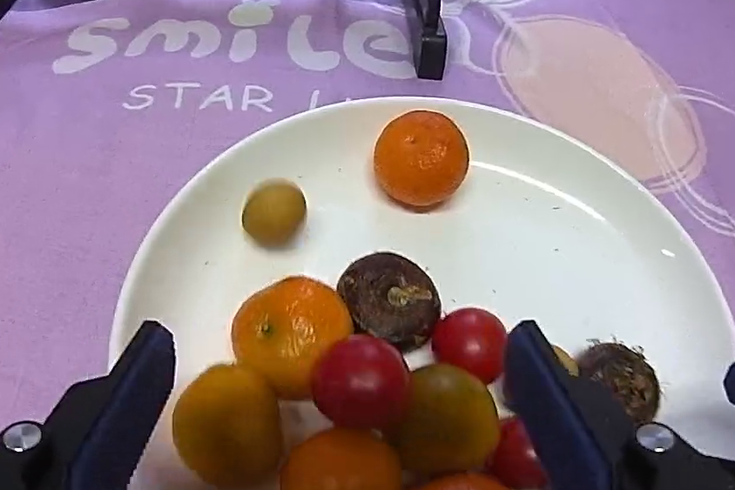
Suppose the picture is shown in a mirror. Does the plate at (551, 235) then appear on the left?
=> Yes.
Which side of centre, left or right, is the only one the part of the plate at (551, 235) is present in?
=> Right.
